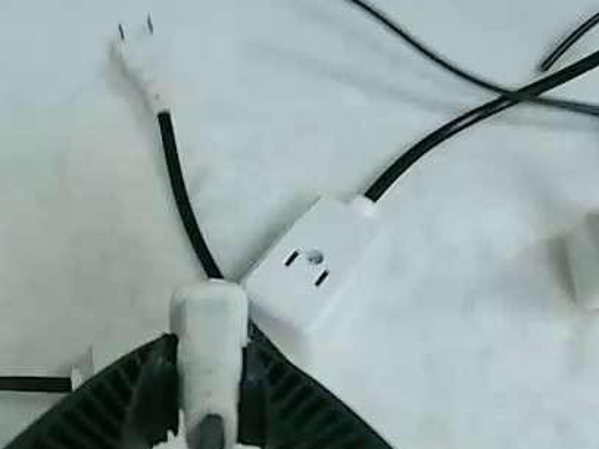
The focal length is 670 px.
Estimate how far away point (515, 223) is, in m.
0.25
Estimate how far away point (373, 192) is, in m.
0.26
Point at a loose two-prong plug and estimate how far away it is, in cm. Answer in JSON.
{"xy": [139, 53], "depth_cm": 30.5}
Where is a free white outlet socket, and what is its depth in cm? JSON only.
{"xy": [320, 267], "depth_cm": 23.0}
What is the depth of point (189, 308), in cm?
13.4
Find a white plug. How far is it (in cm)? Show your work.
Position in the image: (206, 331)
Opposite edges: (177, 365), (242, 365)
Span in the image = 242 − 177 = 65 px
Physical span ≈ 1.2 cm
Depth = focal length × physical span ÷ span in the image = 670 × 1.2 ÷ 65 = 12.4 cm
